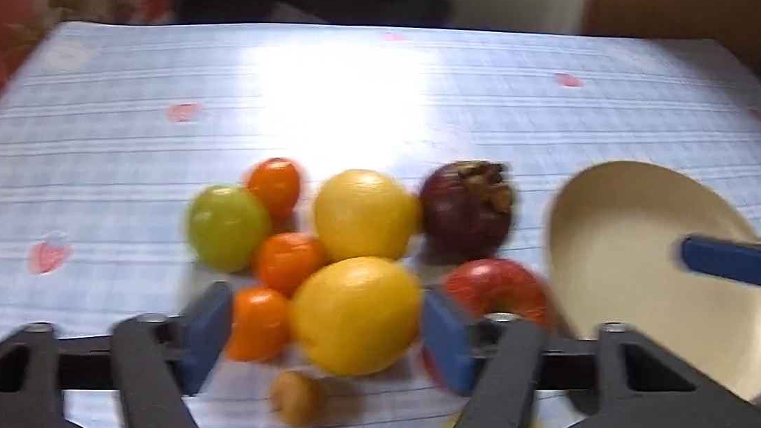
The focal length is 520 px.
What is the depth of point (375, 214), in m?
0.27
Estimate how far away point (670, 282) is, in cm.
28.4
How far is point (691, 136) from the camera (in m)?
0.41
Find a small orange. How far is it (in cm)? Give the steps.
Position in the image: (260, 310)
Edge pixels: (254, 360), (267, 288)
Apparent size = √((267 - 254)² + (360 - 288)²) = 73 px
Real size ≈ 3.6 cm
Distance from the camera = focal length × real size / apparent size = 520 × 3.6 / 73 = 25.6 cm
